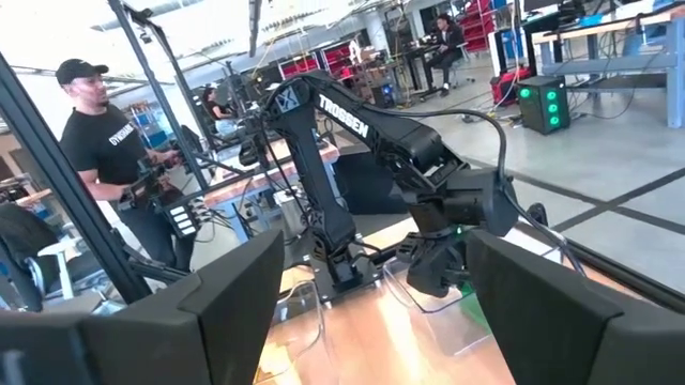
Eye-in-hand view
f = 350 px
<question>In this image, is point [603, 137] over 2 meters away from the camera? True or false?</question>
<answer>true</answer>
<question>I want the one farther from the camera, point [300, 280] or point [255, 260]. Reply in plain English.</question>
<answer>It would be point [300, 280].</answer>
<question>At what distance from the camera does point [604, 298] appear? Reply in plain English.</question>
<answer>Somewhere near 0.06 meters.</answer>
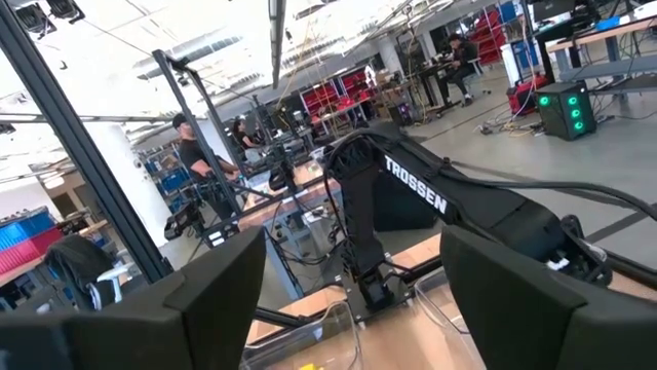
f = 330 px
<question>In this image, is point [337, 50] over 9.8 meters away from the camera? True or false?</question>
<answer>false</answer>
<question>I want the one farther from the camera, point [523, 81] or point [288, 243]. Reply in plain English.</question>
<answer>It would be point [523, 81].</answer>
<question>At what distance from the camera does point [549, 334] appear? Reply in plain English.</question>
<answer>Somewhere near 0.06 meters.</answer>
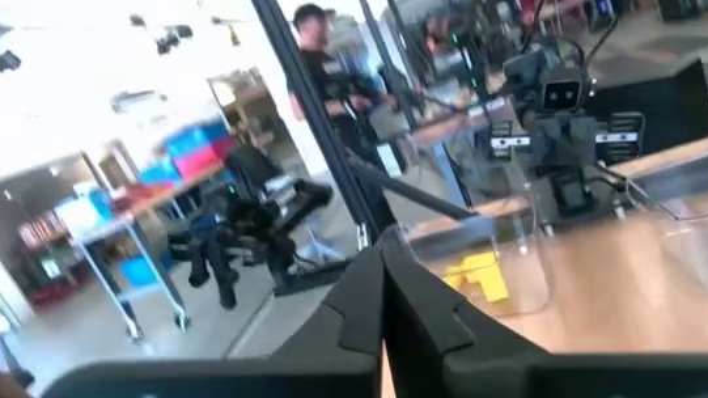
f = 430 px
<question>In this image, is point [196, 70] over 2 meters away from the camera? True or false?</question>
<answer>true</answer>
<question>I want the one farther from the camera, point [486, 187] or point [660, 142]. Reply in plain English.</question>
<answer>It would be point [486, 187].</answer>
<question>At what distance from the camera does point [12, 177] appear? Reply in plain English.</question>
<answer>Somewhere near 3.96 meters.</answer>
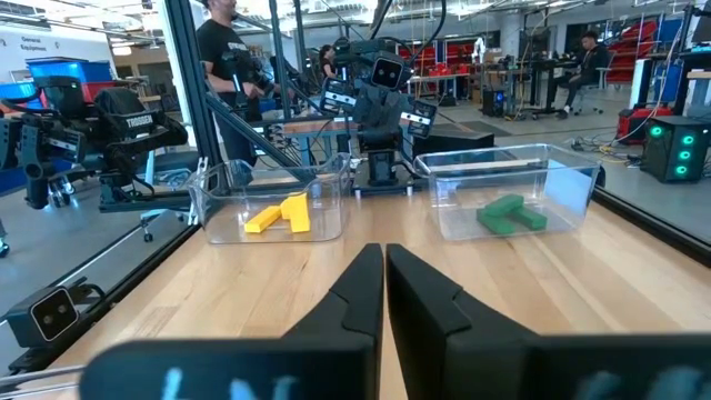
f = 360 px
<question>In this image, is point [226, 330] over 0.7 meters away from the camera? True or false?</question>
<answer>false</answer>
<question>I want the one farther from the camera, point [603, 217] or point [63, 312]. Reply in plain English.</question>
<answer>It would be point [603, 217].</answer>
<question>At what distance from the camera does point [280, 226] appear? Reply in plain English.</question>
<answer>Somewhere near 0.63 meters.</answer>
